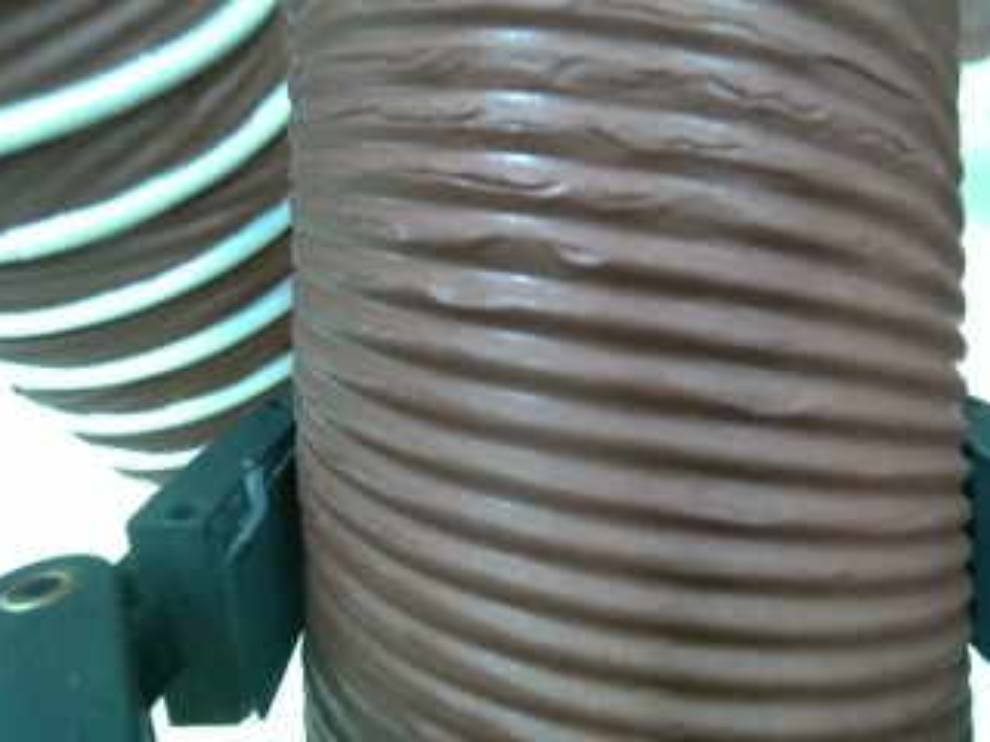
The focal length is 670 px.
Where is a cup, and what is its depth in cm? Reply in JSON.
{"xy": [626, 388], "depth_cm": 5.4}
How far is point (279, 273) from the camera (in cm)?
12.3
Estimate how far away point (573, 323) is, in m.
0.054
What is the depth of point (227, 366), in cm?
12.5
